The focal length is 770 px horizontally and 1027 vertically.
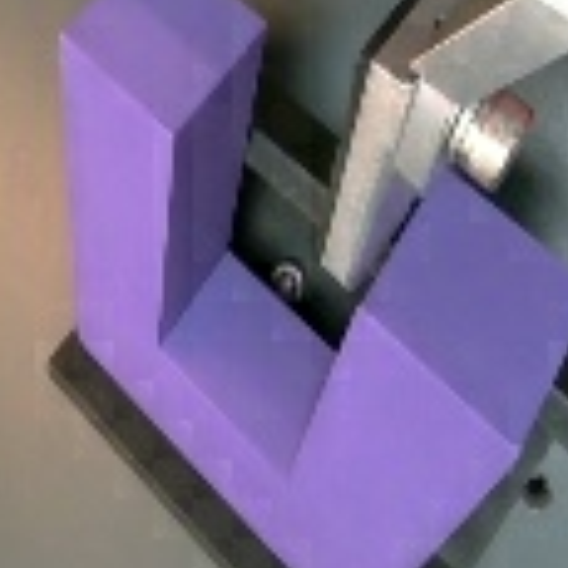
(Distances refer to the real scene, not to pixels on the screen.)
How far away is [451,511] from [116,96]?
8.4 centimetres

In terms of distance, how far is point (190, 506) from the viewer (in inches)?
8.53

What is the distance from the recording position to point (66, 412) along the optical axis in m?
0.270

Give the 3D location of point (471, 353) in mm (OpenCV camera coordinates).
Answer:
(30, 8, 134)

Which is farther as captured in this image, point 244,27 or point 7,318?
point 7,318

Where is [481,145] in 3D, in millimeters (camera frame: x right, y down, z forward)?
(29, -16, 120)

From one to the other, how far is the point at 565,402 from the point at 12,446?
0.638 ft

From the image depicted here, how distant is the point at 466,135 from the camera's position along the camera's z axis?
0.120 meters

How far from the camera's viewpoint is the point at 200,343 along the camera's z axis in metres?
0.197

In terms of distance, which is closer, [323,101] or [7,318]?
[323,101]

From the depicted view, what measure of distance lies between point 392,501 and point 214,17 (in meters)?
0.080

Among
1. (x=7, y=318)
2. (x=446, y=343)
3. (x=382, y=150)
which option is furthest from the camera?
(x=7, y=318)

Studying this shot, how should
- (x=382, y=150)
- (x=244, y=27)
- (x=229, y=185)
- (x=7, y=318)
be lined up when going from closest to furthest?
(x=382, y=150) < (x=244, y=27) < (x=229, y=185) < (x=7, y=318)

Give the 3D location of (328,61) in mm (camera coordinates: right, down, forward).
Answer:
(12, -48, 225)

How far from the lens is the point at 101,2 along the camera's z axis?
150mm

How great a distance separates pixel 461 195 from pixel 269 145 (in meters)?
0.051

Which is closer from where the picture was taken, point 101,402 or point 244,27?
point 244,27

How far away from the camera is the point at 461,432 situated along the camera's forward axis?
13.5 cm

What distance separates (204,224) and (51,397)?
118 mm

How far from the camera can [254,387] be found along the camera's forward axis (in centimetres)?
19.5

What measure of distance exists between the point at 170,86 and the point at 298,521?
0.299 feet

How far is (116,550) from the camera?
0.271 m

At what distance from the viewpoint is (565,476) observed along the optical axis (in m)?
0.220
